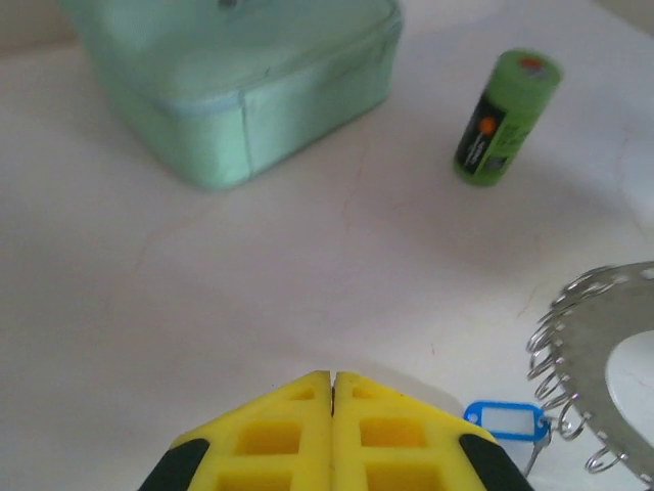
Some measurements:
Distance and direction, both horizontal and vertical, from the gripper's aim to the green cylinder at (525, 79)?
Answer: right 143 mm; up 55 mm
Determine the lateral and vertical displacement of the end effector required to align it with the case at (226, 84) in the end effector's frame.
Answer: left 76 mm; up 51 mm
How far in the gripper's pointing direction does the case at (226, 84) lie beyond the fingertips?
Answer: 237 mm
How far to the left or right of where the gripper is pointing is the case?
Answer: left 76 mm
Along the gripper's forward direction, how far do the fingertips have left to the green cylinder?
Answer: 249 mm
